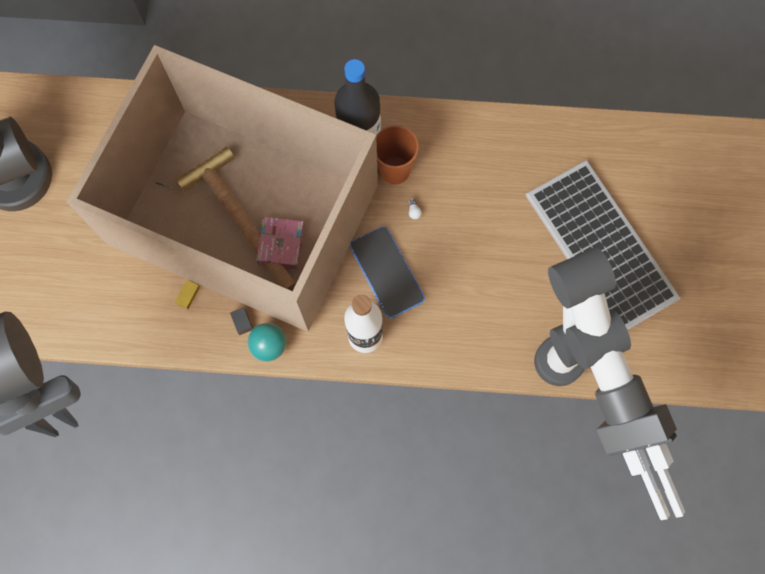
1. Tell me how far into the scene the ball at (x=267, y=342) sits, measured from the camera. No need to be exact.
1.6 meters
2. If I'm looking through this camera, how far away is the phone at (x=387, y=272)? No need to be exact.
1.7 meters
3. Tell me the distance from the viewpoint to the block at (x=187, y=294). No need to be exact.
1.6 meters
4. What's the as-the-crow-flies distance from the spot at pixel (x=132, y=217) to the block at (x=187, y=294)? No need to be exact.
0.2 meters
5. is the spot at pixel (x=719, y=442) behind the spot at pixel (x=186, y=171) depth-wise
yes
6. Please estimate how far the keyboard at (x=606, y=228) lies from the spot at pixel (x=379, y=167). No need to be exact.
0.4 meters
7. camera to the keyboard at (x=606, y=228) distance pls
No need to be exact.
1.7 meters
